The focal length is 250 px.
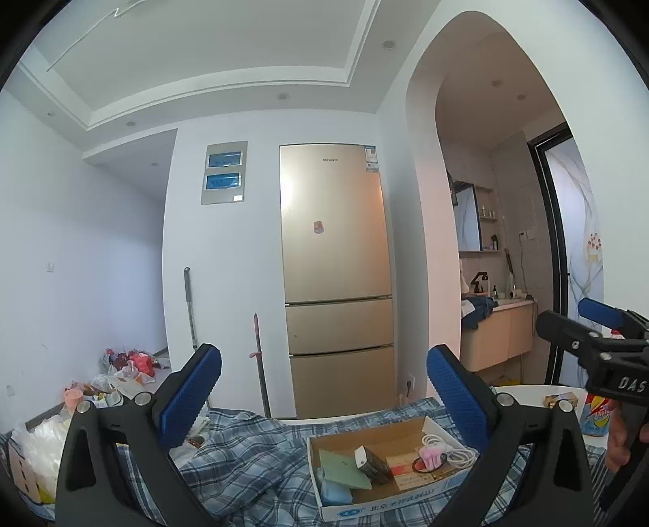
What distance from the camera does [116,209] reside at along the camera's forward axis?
217.7 cm

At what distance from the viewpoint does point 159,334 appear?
2996 mm

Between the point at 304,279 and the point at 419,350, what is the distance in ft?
2.783

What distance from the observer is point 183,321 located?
60.87 inches

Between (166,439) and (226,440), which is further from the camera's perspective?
(226,440)

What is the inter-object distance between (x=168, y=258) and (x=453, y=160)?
2469mm

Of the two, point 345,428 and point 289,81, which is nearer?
point 345,428

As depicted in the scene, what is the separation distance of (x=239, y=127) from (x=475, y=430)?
83.94 inches

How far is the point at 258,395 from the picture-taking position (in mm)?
1584

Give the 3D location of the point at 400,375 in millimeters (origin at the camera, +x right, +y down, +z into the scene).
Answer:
(560, 750, 1672)

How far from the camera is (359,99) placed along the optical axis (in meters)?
1.623

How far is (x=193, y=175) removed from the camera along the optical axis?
62.75 inches

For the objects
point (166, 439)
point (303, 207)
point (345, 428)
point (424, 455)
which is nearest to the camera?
point (166, 439)

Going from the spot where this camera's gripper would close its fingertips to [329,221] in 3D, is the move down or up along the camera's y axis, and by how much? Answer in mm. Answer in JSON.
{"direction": "up", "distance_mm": 282}

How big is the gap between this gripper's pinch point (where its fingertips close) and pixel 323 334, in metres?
1.053

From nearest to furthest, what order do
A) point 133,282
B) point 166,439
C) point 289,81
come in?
point 166,439 → point 289,81 → point 133,282

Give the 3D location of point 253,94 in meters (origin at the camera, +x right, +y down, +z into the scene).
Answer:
(-0.540, -1.357, 1.478)

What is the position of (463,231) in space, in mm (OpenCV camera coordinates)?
(1228, -372, 1934)

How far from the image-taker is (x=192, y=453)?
0.297 meters

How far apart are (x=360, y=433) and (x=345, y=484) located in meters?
0.168

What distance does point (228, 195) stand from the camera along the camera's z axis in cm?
162.3

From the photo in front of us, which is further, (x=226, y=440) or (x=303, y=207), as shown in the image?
(x=303, y=207)

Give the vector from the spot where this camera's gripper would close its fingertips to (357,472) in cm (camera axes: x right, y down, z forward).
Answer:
(4.8, 25.0, 14.1)

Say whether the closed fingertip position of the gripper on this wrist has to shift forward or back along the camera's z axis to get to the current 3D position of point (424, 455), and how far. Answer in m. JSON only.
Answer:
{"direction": "forward", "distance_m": 0.154}

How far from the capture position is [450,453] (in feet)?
0.933

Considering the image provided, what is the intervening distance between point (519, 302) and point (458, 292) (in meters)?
0.624

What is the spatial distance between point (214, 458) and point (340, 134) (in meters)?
2.055
